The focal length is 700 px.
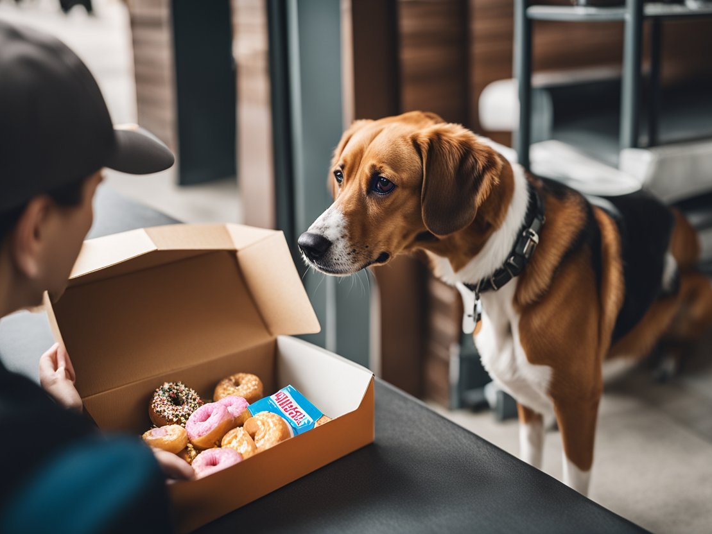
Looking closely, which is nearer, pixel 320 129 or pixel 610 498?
pixel 610 498

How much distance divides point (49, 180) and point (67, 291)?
0.48m

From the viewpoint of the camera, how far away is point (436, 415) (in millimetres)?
980

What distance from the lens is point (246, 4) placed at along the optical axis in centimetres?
262

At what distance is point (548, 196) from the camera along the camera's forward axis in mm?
1414

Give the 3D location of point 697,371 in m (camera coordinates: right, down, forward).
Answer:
(1.32, 0.41, 2.67)

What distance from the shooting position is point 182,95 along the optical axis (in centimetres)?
438

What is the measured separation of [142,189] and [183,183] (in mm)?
276

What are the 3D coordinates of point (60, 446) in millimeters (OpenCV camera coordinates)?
(-212, 128, 504)

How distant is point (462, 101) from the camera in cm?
250

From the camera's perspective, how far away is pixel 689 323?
254 centimetres

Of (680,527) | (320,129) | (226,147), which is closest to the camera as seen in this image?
(680,527)

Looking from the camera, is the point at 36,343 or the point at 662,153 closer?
the point at 36,343

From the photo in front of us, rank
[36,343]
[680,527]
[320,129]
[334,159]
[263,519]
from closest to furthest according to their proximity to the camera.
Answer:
[263,519]
[36,343]
[334,159]
[680,527]
[320,129]

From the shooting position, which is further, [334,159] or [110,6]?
[110,6]

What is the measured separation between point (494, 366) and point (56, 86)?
43.5 inches

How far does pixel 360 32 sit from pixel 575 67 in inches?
42.3

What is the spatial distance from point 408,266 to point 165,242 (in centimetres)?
172

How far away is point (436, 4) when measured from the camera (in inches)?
92.7

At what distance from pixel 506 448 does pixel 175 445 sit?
61.9 inches

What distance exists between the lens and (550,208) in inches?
55.2

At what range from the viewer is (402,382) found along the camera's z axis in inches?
110

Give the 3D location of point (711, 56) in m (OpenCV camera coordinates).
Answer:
(1.75, -1.03, 3.41)
